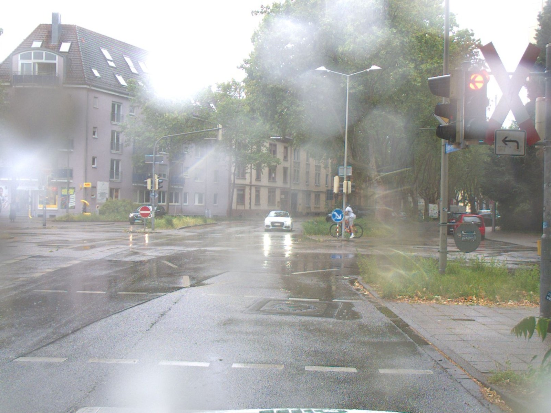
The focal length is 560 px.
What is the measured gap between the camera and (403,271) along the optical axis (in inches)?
424

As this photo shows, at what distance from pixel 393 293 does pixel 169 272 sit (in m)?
22.1

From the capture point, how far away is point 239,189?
75.3 meters

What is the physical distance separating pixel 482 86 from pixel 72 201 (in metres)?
50.5

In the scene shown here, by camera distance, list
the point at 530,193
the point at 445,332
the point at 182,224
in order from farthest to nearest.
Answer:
1. the point at 530,193
2. the point at 182,224
3. the point at 445,332

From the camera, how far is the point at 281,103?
112 ft

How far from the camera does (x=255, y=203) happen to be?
78.4 m

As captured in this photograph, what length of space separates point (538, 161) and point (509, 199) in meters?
3.29

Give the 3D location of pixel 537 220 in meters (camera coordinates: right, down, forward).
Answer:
(20.34, 1.00, 43.26)

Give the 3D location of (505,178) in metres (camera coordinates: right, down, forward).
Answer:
(16.65, -1.96, 40.25)

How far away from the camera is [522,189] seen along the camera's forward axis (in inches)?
1541

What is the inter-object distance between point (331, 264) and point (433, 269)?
16303 mm

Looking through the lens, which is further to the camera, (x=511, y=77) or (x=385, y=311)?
(x=385, y=311)

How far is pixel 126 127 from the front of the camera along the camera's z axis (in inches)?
2063

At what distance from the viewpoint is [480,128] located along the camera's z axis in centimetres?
684

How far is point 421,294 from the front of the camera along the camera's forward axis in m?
9.35

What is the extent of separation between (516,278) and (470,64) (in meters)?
4.98

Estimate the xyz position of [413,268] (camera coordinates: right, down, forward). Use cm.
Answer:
(273, 117, 1101)

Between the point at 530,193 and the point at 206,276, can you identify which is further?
the point at 530,193

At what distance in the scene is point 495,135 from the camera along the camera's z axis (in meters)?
6.99

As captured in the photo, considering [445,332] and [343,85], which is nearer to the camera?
[445,332]

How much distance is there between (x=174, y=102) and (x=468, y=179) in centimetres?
5098

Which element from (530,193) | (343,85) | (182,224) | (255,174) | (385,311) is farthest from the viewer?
(255,174)
